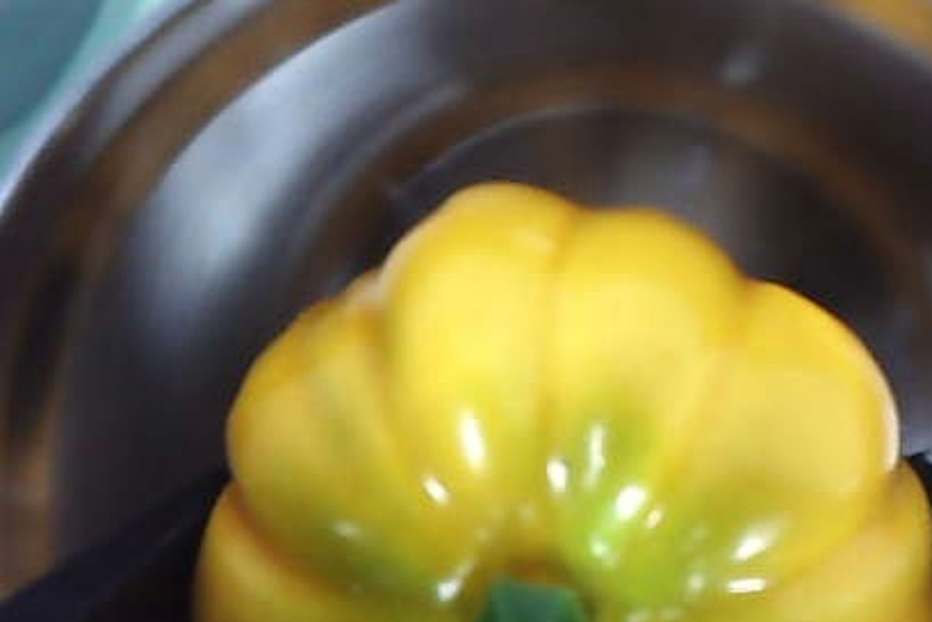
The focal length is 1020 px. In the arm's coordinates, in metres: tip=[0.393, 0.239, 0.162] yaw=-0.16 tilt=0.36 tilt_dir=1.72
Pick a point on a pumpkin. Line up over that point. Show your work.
Pumpkin: pixel (570, 554)
Going straight down, the gripper lands at: (573, 499)
Gap right in the picture ≈ 0.003 m
Gap up in the picture ≈ 0.004 m
Picture right, in the arm's axes = (cos(yaw), sin(yaw)) = (cos(-0.16), sin(-0.16)) = (0.987, -0.159)
Picture up, in the arm's axes = (-sin(yaw), cos(yaw)) = (0.159, 0.987)
Move = gap right · picture right + gap up · picture up = 0.003 · (0.987, -0.159) + 0.004 · (0.159, 0.987) = (0.004, 0.003) m
Target = tip + move = (0.393, 0.239) + (0.004, 0.003) = (0.397, 0.242) m
Distance to move = √(0.004² + 0.003²) = 0.005 m
Lined up before the move (within 0.02 m)? 0.005 < 0.02, so yes
